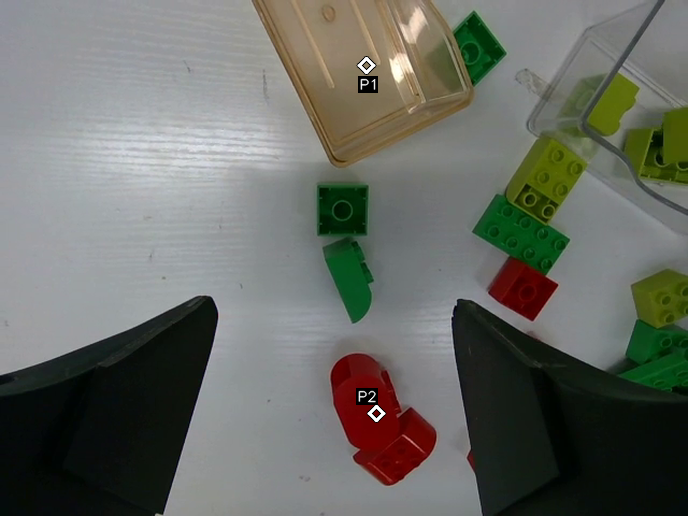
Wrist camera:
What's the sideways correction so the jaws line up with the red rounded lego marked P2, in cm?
right 2.8
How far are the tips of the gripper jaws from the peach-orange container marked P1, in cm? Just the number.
17.8
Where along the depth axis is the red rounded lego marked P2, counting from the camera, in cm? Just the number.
29.1
